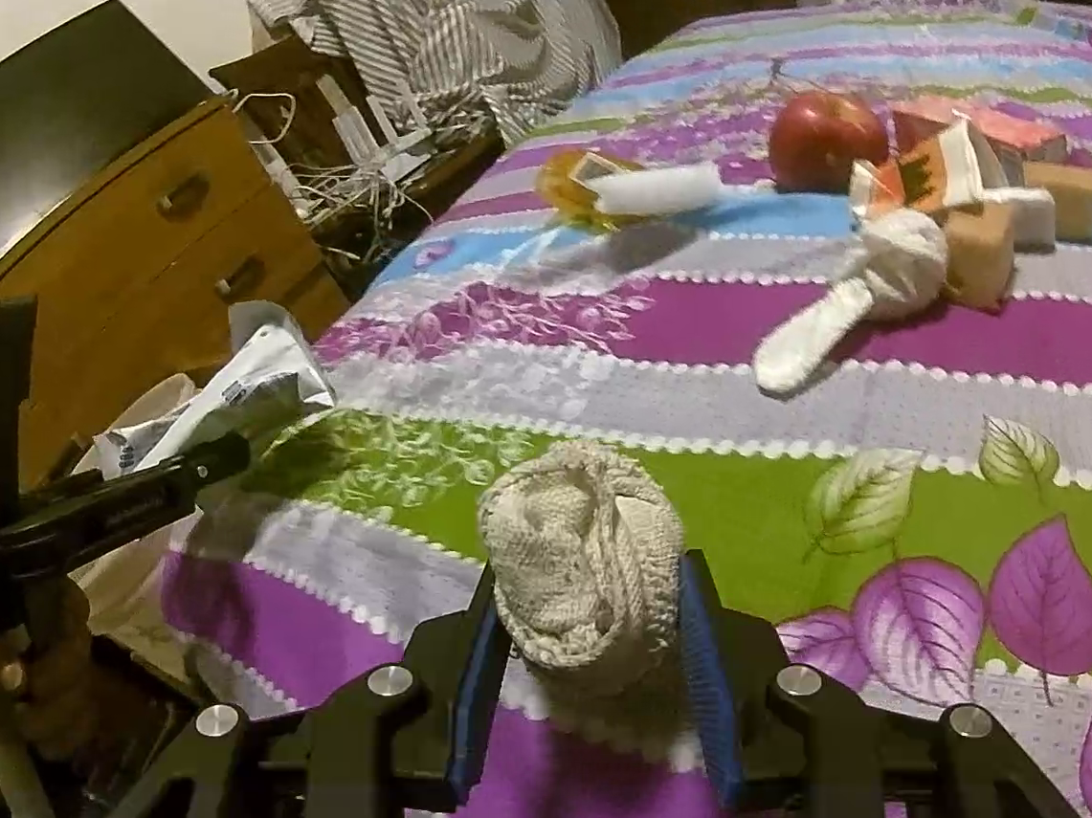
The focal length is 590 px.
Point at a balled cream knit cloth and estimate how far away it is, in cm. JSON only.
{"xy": [582, 537], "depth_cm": 10.4}
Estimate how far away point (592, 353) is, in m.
0.269
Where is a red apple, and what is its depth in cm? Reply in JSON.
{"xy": [821, 131], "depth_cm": 30.1}
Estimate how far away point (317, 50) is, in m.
1.274
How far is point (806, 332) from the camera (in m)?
0.216
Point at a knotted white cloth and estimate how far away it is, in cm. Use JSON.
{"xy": [895, 260], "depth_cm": 19.9}
